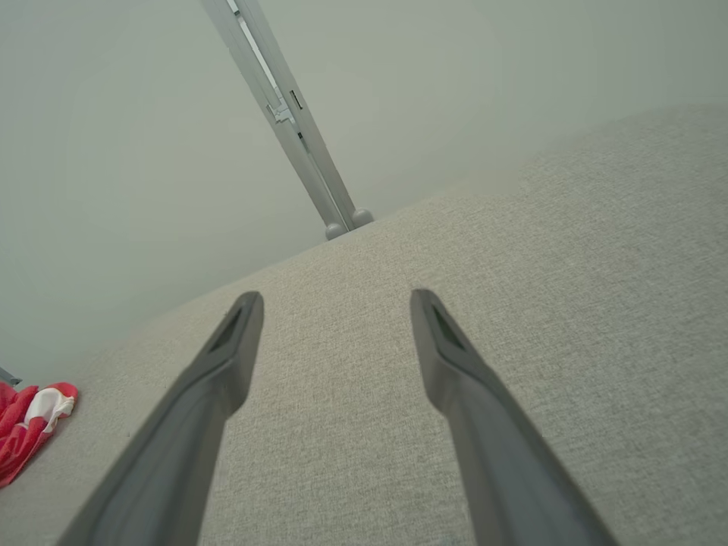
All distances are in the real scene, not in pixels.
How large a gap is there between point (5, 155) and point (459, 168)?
0.78m

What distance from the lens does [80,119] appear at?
1.798 feet

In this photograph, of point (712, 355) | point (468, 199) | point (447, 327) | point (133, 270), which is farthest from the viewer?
point (133, 270)

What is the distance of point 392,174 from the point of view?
65.4 cm

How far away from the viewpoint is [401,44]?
1.761 feet

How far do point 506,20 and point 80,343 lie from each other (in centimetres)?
107.7

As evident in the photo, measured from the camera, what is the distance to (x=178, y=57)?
1.683 ft

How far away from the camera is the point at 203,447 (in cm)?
6.8

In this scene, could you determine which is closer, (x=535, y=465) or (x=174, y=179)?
(x=535, y=465)

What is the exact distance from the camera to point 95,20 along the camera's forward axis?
1.548 ft

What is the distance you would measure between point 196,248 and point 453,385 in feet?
2.37

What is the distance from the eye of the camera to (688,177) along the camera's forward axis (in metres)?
0.29

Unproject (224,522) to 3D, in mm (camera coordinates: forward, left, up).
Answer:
(213, 82, -148)

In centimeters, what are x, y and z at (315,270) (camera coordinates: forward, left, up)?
(39.1, 5.1, 0.3)

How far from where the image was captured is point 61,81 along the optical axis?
20.15 inches

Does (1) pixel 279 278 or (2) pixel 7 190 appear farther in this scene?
(2) pixel 7 190

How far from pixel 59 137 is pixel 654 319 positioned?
0.78 meters

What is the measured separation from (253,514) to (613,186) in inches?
13.77

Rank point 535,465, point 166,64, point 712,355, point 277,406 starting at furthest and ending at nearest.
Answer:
1. point 166,64
2. point 277,406
3. point 712,355
4. point 535,465

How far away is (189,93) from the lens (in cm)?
54.5

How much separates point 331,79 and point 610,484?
1.851ft

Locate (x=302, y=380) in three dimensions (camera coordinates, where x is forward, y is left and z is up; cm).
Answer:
(27.3, 4.5, -7.9)

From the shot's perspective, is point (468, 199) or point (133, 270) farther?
point (133, 270)
